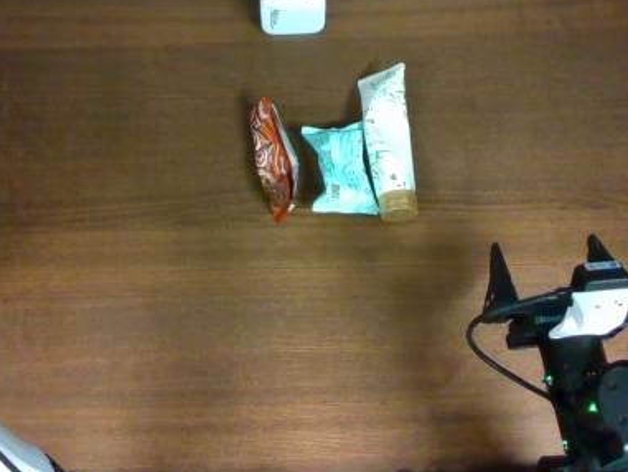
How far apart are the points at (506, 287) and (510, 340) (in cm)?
5.9
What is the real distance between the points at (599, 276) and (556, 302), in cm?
9.1
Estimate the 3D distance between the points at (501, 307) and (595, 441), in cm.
13.6
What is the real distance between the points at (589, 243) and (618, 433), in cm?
22.9
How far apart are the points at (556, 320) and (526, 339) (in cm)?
4.0
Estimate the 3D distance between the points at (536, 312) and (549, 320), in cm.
1.4
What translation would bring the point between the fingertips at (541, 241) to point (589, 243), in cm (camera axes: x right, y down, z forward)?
4.8, 0.2, -0.2
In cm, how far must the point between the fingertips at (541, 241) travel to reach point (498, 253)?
5.4
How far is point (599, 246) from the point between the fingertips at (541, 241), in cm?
5.5
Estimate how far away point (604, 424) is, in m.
0.607
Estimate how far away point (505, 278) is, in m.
0.726
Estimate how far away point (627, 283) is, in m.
0.714
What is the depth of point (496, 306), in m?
0.706
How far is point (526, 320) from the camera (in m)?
0.696
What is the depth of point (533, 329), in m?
0.698
